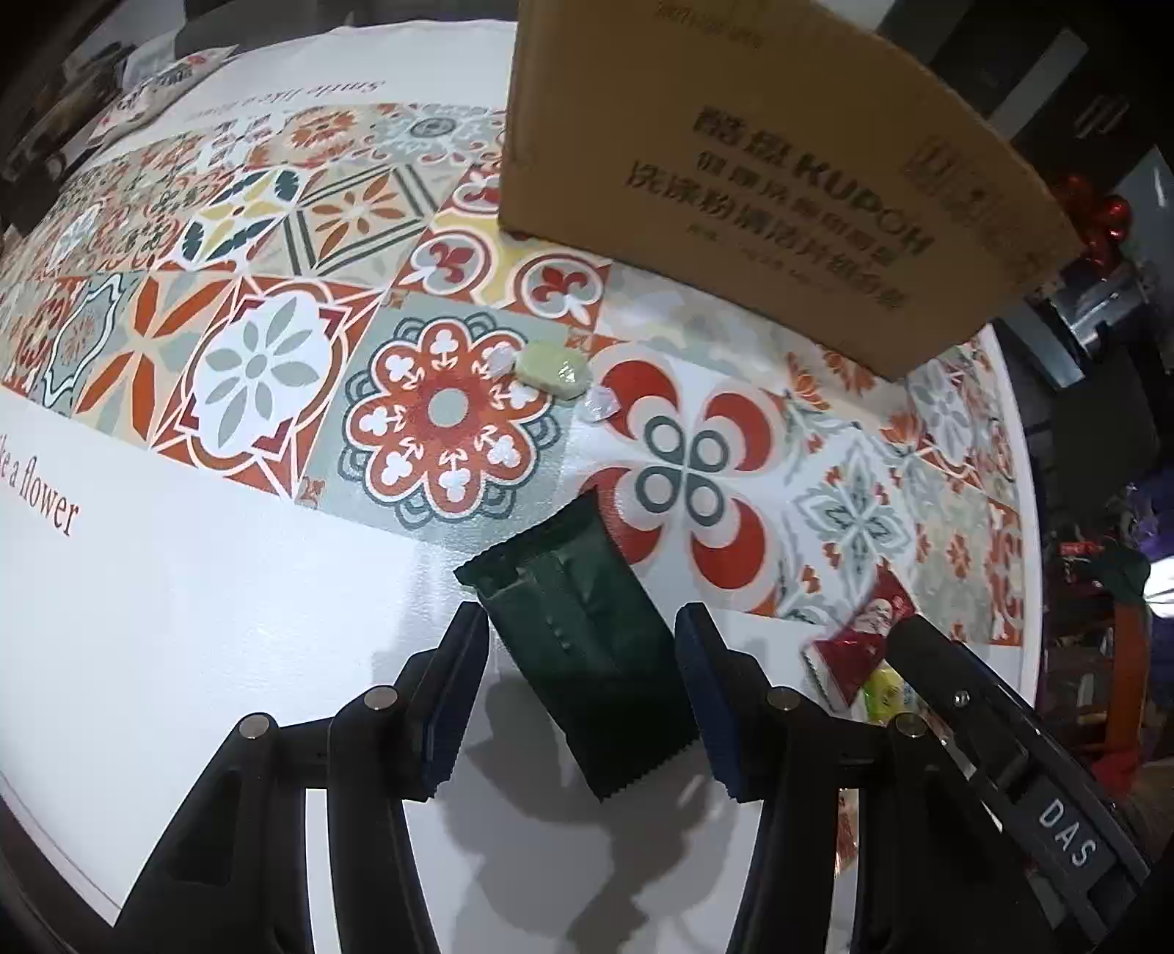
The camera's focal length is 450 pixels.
**Please, the length of the pale green candy? Give it in inches. Just the number.**
1.1

**distance from camera to the dark green snack packet at (572, 614)? Give it in inches. Just the number.**
5.3

